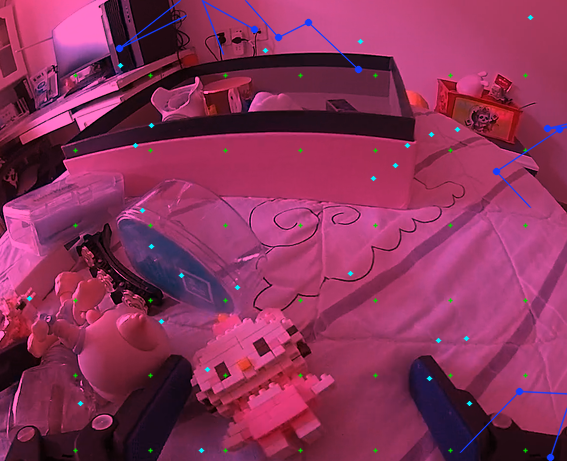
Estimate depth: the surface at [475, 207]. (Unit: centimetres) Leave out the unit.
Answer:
16.8
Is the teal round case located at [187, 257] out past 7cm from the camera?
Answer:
yes
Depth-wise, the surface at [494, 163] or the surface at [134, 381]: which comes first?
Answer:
surface at [134, 381]
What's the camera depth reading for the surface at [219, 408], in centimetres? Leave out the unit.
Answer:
8.3
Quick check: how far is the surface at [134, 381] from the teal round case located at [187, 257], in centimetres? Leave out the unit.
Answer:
5.1
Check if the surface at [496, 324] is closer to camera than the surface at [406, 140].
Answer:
yes
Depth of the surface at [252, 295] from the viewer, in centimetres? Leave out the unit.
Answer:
13.7
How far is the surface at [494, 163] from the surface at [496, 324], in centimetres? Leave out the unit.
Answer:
16.6
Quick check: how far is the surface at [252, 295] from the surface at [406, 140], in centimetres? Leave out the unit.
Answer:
11.3
